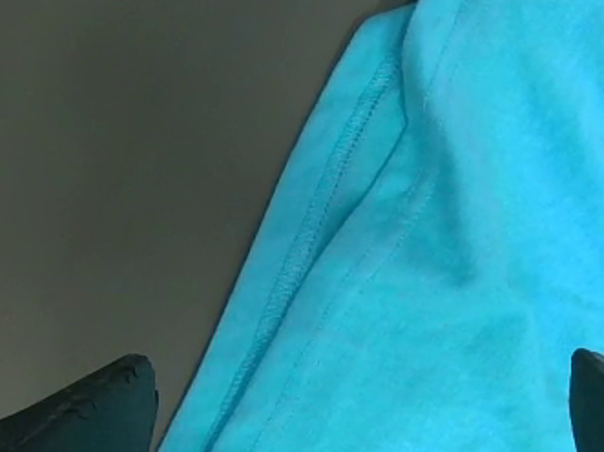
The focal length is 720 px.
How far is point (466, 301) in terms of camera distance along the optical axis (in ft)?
0.744

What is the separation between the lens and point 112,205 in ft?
0.717

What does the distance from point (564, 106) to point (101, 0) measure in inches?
5.88

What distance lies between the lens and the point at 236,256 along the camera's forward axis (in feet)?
0.736

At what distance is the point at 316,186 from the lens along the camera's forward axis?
0.228m

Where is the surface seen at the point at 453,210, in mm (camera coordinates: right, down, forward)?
(48, -5, 224)

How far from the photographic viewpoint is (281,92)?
0.748 ft

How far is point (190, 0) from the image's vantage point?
22.4 cm

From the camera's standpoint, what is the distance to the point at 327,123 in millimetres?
229

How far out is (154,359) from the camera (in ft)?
0.720

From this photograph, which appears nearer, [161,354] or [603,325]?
[161,354]

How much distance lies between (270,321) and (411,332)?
0.046 m

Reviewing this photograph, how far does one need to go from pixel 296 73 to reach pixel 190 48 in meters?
0.033

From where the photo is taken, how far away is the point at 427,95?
22.2 cm

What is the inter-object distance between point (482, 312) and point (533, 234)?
33mm

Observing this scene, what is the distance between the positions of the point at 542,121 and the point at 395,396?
4.08 inches

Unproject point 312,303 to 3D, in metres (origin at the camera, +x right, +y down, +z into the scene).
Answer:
(0.004, 0.025, 0.226)

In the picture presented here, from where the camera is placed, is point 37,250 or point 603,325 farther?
point 603,325

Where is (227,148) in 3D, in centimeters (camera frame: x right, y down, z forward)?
(-2.3, -2.4, 22.5)

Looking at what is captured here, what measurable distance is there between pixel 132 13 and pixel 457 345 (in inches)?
5.69
